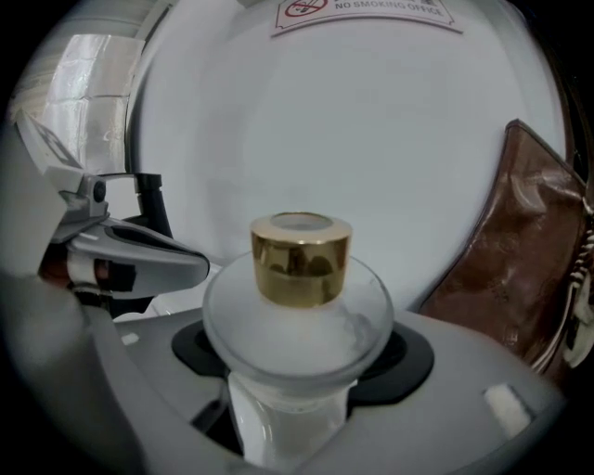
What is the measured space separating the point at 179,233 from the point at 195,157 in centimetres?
21.3

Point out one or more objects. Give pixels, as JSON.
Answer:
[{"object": "frosted glass bottle", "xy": [298, 315]}]

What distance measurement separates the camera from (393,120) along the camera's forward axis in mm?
92

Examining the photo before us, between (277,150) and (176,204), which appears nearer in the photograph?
(277,150)

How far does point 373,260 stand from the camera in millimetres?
143

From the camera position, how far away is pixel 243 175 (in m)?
0.172

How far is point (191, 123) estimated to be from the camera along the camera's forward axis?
0.178 m

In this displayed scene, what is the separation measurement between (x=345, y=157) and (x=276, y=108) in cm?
10.0

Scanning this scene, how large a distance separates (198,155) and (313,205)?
22.3 cm

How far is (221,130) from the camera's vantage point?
162mm

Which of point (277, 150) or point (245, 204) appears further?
point (245, 204)

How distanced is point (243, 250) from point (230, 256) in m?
0.043

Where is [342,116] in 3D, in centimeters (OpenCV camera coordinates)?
(4.2, -11.5, 10.9)

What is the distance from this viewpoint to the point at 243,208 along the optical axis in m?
0.190

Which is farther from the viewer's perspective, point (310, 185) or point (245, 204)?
point (245, 204)

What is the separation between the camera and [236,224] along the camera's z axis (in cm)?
20.5

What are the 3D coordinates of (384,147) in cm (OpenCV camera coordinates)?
(7.9, -8.0, 10.5)

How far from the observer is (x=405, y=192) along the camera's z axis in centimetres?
11.1
